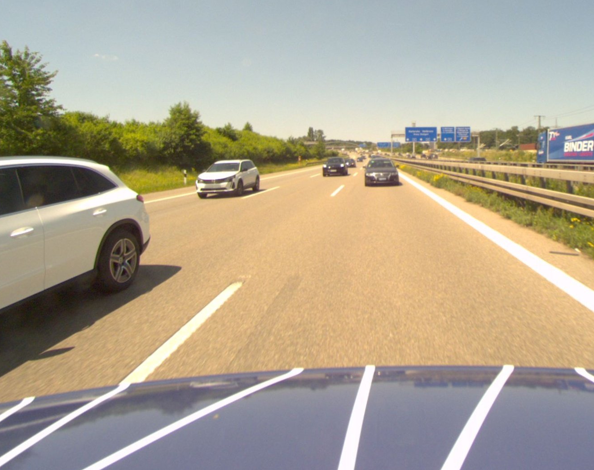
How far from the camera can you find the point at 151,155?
40.5 m

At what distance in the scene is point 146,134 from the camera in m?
41.3

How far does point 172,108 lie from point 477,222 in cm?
4295

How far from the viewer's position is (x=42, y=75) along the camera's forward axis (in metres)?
27.9

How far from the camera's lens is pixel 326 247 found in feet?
25.5

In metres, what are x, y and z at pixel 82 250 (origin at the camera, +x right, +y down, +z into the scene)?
(-2.18, 0.10, 4.91)

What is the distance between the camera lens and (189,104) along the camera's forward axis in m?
45.5

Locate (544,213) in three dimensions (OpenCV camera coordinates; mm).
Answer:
(5760, -441, 8644)

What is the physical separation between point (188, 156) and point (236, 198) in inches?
1142

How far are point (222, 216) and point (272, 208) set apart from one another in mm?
1852

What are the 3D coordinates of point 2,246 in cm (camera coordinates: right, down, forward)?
(-241, 4, 406)

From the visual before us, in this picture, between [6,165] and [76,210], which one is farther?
[6,165]

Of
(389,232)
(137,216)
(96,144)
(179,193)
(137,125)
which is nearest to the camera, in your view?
(137,216)

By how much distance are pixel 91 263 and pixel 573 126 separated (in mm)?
33154

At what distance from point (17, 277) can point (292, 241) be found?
16.6 feet

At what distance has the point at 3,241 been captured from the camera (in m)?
3.95

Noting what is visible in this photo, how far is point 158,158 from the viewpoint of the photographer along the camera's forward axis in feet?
155

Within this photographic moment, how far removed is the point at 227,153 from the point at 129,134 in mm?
20001

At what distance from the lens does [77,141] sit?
3119 centimetres

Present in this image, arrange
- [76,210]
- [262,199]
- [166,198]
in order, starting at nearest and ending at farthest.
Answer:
1. [76,210]
2. [262,199]
3. [166,198]

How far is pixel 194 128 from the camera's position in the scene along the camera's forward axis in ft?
149

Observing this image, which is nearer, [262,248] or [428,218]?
[262,248]

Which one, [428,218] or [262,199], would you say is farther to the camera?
[262,199]
